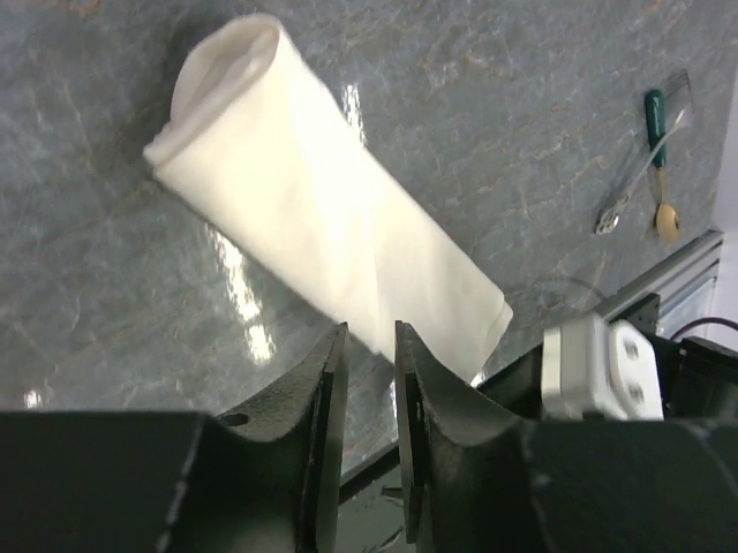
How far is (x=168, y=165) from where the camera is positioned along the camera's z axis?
16.9 cm

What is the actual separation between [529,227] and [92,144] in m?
0.308

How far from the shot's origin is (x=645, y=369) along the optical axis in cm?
18.0

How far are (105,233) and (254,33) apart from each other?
0.343ft

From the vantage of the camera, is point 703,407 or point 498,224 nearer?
point 498,224

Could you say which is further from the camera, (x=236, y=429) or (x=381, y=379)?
(x=381, y=379)

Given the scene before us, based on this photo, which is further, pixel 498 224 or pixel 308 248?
pixel 498 224

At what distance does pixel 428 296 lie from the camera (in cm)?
29.2

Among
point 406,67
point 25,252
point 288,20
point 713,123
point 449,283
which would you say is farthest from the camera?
point 713,123

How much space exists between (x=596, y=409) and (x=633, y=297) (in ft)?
1.404

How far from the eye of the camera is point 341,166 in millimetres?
219

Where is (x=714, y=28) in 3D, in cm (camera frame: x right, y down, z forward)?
(36.1, -26.7, 47.7)

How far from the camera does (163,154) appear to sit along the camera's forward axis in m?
0.170

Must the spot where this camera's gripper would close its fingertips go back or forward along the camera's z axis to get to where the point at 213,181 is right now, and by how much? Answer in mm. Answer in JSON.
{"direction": "forward", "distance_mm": 30}

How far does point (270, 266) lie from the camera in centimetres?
22.2

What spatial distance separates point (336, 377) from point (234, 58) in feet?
0.438

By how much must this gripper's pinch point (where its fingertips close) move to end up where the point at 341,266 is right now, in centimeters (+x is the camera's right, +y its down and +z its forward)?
(-1.6, -2.5, 8.6)

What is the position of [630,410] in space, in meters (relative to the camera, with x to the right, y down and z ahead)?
(0.091, 0.047, 0.161)

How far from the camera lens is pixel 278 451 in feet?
0.180

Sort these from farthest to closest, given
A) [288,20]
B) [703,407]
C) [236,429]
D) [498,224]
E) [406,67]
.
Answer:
[703,407] → [498,224] → [406,67] → [288,20] → [236,429]

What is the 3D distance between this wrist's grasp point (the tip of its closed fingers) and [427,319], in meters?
0.150

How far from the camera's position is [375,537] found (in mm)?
352

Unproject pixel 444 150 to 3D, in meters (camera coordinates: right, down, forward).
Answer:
(0.045, -0.084, 0.296)

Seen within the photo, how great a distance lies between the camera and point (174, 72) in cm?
19.3

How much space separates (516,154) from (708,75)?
33.7cm

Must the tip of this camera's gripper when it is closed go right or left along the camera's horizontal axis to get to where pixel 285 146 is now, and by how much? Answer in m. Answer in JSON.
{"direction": "left", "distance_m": 0.037}
